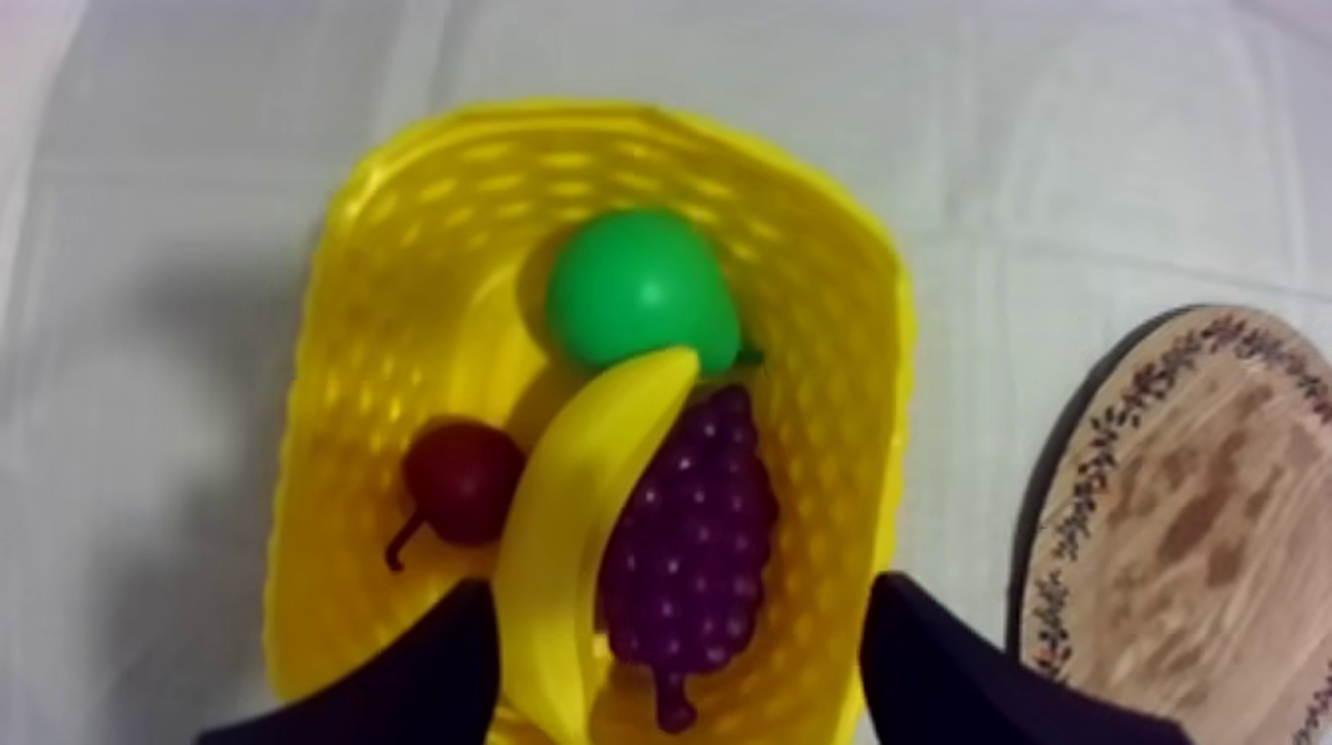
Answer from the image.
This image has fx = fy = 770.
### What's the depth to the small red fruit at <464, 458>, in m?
The depth is 0.290 meters.

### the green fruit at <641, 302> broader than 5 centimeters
Yes

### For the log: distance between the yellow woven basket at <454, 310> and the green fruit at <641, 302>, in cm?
Around 9.2 centimeters.

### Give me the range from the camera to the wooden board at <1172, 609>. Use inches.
About 12.5 inches.

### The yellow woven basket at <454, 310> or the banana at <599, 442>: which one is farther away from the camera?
My answer is the yellow woven basket.

